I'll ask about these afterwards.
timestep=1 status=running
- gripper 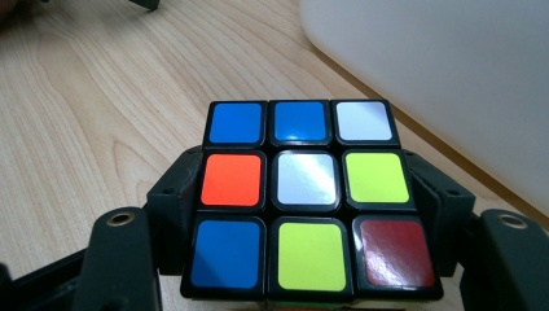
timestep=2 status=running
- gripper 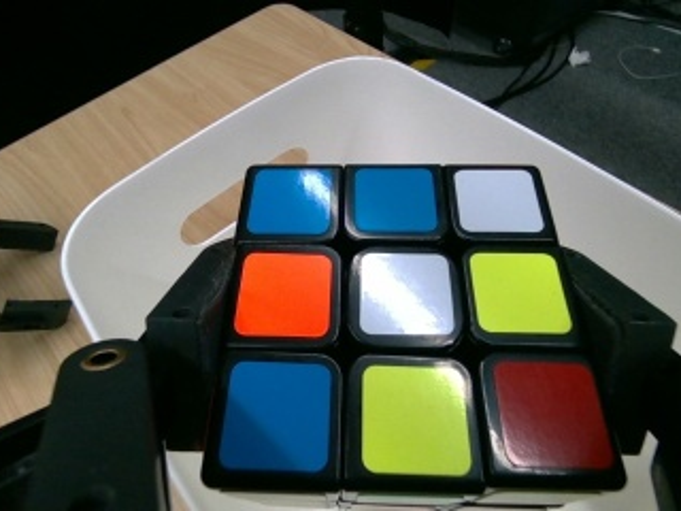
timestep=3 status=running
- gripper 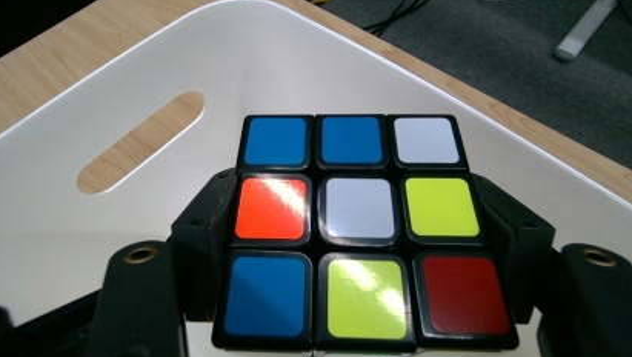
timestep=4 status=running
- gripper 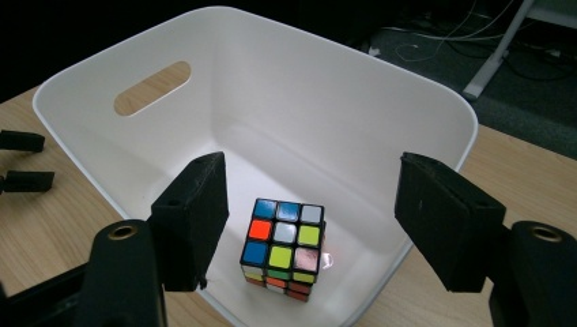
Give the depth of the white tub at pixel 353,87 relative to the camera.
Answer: About 23.8 cm.
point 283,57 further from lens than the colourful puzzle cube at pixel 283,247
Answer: Yep.
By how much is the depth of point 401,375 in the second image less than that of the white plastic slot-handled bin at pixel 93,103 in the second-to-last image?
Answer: 8.6 cm.
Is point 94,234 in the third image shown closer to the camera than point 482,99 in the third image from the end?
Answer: Yep.
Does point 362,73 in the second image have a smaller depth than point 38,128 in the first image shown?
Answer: Nope.
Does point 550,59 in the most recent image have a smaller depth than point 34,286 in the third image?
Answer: Nope.
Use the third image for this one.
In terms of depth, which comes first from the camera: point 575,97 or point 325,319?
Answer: Point 325,319.
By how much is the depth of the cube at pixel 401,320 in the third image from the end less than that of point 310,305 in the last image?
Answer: 17.0 cm.
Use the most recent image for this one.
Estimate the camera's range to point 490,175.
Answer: About 32.1 cm.
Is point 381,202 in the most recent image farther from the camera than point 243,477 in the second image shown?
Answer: Yep.
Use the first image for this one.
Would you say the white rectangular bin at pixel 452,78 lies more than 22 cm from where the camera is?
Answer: Nope.
